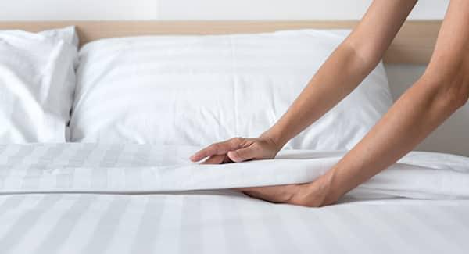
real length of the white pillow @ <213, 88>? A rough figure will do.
Approx. 0.7 m.

